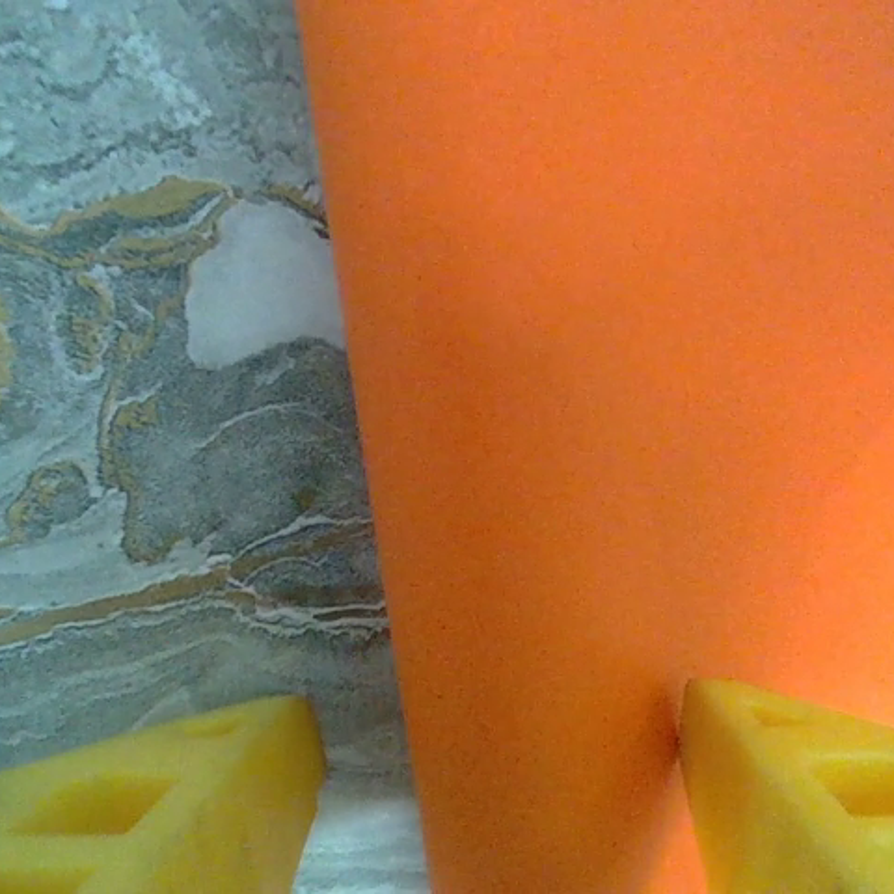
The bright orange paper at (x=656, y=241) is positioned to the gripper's right.
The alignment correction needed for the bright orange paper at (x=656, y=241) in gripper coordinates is 1.9 cm right and 5.7 cm up.
